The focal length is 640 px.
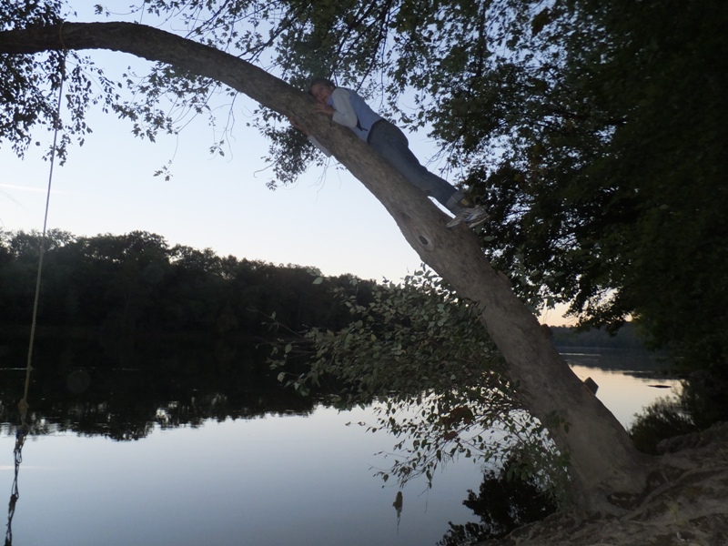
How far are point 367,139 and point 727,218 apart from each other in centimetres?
291

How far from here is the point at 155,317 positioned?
59031 millimetres

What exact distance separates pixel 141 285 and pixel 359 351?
181 ft

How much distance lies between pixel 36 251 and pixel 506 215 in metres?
51.9

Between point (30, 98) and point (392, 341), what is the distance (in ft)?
18.6

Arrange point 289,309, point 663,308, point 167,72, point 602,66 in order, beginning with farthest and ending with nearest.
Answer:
point 289,309 > point 663,308 > point 167,72 > point 602,66

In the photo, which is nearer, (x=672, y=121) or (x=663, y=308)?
(x=672, y=121)

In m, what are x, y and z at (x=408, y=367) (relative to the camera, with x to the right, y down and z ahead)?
(0.42, 0.89, 6.09)

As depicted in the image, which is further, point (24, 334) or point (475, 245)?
point (24, 334)

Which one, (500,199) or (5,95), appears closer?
(5,95)

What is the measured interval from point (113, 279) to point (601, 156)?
55.6 m

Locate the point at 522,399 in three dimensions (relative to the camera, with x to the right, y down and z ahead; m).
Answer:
(1.41, 1.12, 5.69)

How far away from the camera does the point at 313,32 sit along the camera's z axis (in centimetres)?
728

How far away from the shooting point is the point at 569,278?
526 inches

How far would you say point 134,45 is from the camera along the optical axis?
17.7ft

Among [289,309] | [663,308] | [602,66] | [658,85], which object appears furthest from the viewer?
[289,309]

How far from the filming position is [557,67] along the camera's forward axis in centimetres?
830

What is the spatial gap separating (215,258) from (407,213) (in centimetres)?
6564

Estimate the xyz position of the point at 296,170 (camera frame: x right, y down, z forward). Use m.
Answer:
(-0.96, -1.45, 9.10)

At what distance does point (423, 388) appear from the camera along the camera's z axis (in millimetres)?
6039

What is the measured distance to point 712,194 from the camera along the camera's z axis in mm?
4672

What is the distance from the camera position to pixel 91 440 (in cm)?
1186

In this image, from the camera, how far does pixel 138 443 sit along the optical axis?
12.0 metres
